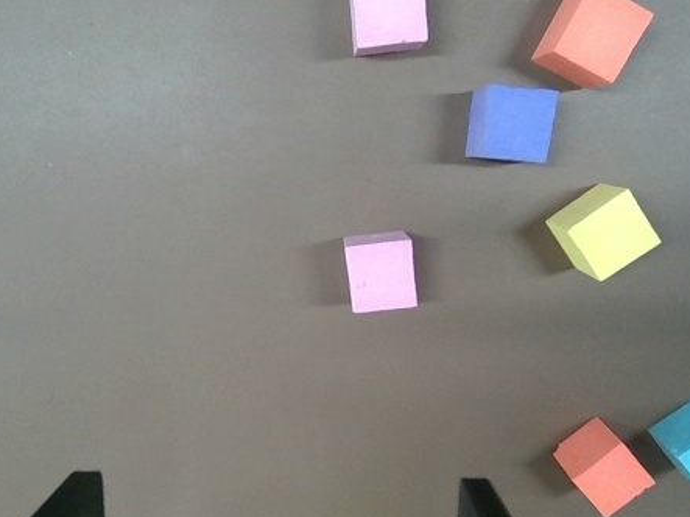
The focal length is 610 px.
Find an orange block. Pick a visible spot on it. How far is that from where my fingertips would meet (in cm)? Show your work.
Where the fingertips would meet: pixel (281, 509), depth ~ 16.4 cm
Orange block: pixel (597, 460), depth ~ 59.5 cm
Ahead = object depth - fingertip depth = 59.5 - 16.4 = 43.1 cm
Right of the fingertips ~ 28.6 cm
Down from the fingertips ~ 11.6 cm
Total distance = sqrt(ahead**2 + right**2 + down**2) = sqrt(43.1**2 + 28.6**2 + 11.6**2) = 53.0 cm
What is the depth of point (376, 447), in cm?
65.7
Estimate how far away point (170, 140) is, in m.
0.58
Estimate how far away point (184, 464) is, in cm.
66.5
